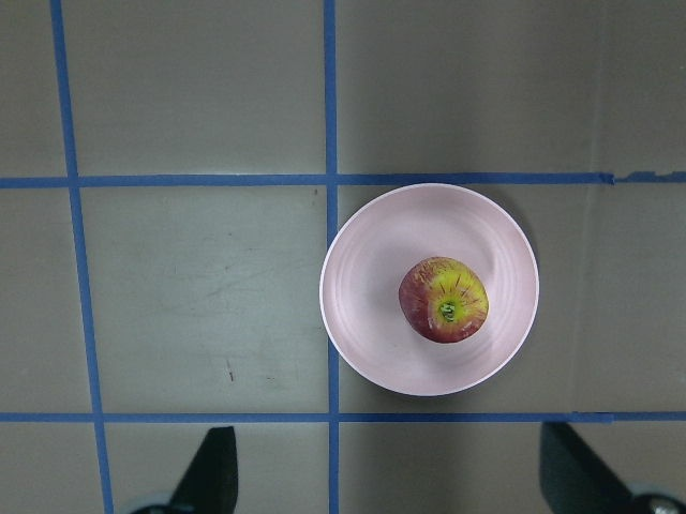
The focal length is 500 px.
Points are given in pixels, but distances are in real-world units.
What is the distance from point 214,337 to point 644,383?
1.411ft

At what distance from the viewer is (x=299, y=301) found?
482 mm

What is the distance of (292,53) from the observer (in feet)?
1.441

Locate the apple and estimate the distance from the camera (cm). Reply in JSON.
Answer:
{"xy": [444, 300], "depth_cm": 40.4}

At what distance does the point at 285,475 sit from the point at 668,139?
1.621ft

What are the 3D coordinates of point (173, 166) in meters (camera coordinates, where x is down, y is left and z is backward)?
(-0.083, 0.162, -0.459)

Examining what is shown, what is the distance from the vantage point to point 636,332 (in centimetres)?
48.3

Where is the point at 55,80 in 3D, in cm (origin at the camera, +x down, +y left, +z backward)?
(-15.8, 26.4, -44.6)

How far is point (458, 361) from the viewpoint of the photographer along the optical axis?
48.2 cm

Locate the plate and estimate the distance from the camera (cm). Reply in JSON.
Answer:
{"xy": [370, 311], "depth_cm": 47.8}

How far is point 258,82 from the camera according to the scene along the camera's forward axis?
44.4 cm

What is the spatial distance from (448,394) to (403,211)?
19.2 centimetres

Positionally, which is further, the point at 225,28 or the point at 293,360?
the point at 293,360

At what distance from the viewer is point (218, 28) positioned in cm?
43.6

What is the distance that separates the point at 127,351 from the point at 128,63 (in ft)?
0.898

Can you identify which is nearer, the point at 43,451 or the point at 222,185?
the point at 222,185

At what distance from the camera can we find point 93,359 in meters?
0.496

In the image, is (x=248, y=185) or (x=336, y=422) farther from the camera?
(x=336, y=422)

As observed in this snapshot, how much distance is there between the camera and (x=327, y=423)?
0.506m
